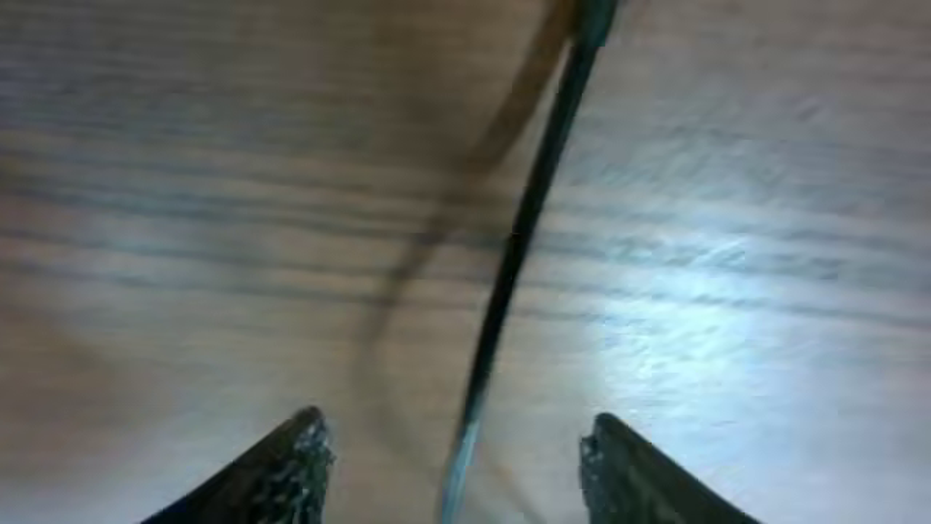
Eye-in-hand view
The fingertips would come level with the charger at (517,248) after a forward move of 2.4 centimetres.
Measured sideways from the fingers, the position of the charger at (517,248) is 1.2 centimetres right.
